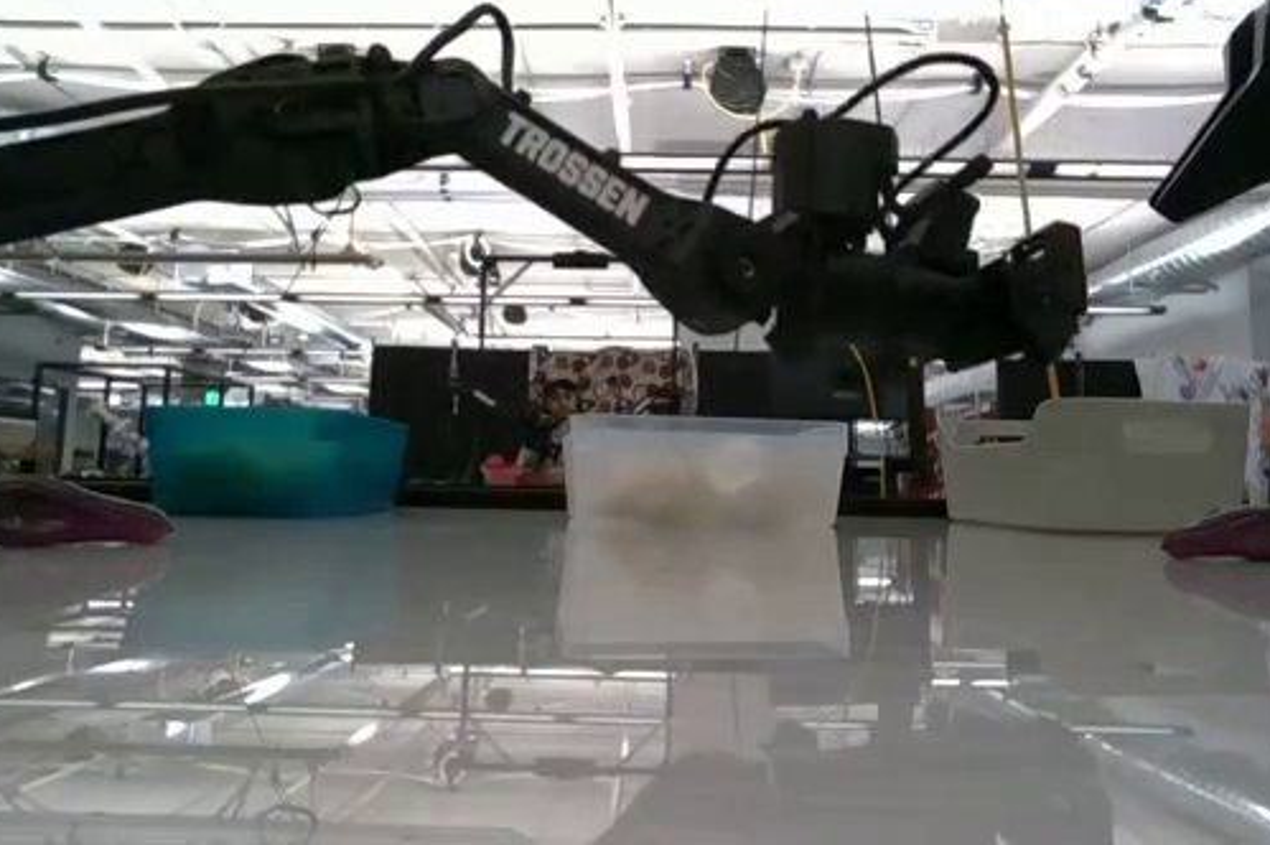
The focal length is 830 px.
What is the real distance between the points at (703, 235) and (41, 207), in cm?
33.0
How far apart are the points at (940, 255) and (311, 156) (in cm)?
36.4
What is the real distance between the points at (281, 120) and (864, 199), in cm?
32.2
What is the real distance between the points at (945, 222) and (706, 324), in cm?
16.6
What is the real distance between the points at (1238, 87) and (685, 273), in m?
0.259
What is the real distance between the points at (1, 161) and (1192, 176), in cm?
52.0
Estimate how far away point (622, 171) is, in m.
0.467
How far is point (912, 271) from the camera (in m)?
0.502
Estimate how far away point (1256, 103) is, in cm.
29.5
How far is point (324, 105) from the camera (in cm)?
41.1
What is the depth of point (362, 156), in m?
0.489
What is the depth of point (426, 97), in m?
0.440
